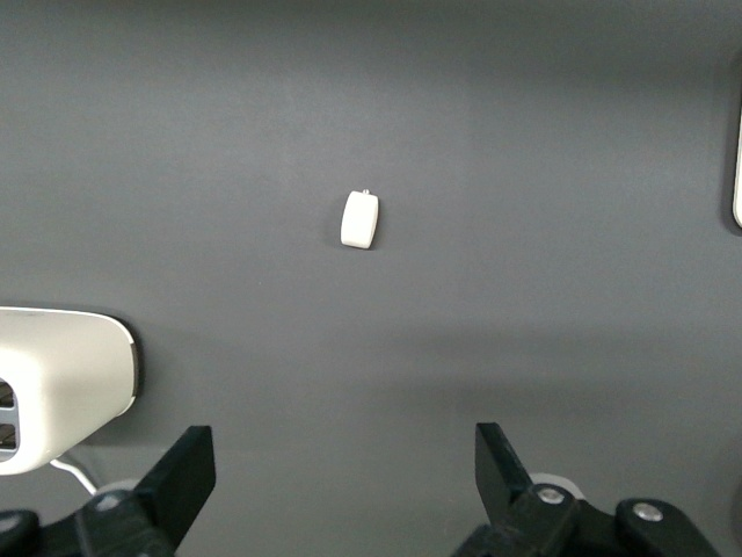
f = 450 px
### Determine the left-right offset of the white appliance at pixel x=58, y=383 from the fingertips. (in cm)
Left: 29.5 centimeters.

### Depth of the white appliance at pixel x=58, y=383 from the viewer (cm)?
42.9 centimeters.

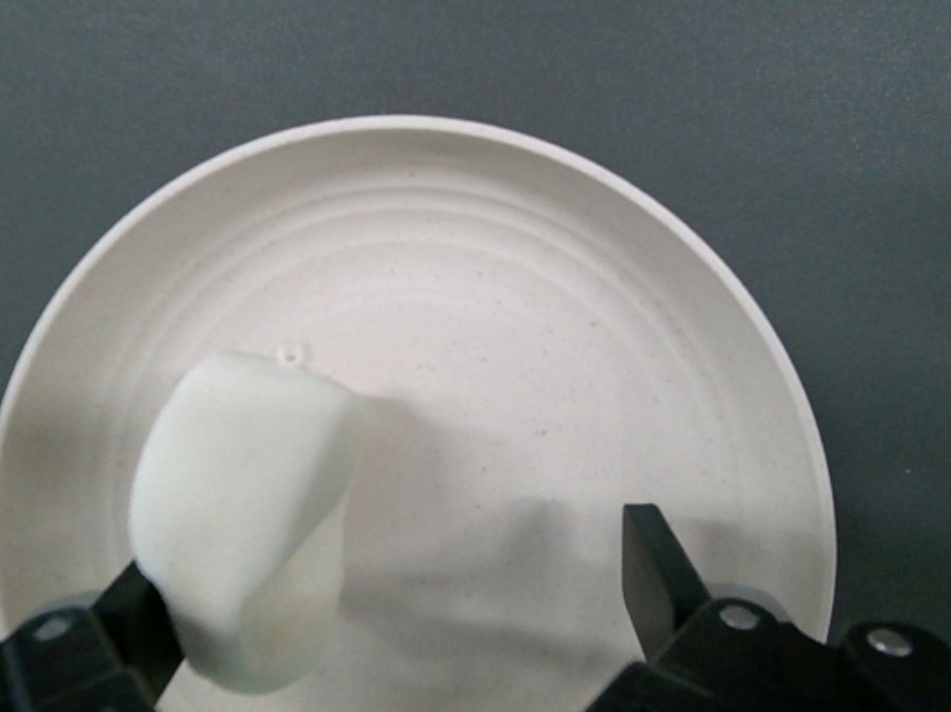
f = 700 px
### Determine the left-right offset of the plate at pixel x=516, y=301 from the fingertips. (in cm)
Right: 2.3 centimeters.

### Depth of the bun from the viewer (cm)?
12.2 centimeters.

